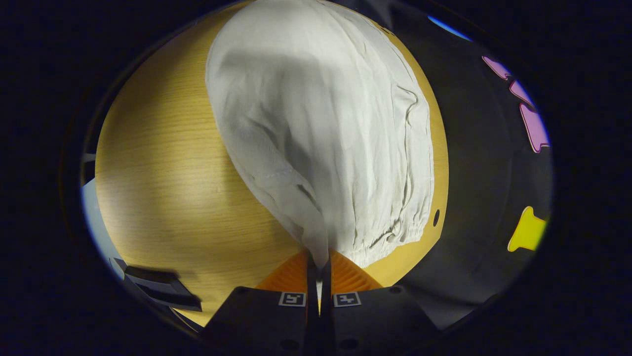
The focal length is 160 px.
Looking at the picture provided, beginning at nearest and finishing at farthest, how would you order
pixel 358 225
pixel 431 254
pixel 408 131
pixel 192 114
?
pixel 192 114 < pixel 358 225 < pixel 408 131 < pixel 431 254

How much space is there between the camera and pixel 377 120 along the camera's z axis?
6.65 inches

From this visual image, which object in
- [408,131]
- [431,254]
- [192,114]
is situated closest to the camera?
[192,114]

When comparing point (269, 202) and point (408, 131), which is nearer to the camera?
point (269, 202)

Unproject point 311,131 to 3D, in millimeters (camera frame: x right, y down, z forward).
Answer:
(-4, -48, 124)

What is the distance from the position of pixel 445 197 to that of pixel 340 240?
0.470 meters

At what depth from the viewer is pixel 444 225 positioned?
0.420 metres

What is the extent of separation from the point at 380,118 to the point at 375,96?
0.038m

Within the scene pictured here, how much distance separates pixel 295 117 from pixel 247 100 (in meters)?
0.042

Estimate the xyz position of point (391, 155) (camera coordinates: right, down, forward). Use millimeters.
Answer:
(95, -39, 182)

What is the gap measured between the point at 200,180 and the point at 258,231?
0.202ft

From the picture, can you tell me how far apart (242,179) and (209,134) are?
1.82 inches

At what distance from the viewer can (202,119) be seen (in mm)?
85

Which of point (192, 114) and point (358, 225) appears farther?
point (358, 225)

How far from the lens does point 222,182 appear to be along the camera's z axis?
9.9 cm

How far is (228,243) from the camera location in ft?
0.332

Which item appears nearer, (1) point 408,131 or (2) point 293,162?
(2) point 293,162

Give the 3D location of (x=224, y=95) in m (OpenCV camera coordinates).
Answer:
(-0.069, -0.073, 0.086)

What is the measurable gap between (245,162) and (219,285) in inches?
5.01

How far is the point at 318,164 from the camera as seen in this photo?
129mm

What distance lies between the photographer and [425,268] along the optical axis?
1.358 ft

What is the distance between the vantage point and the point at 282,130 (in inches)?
4.41

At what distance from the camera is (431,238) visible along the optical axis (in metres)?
0.358
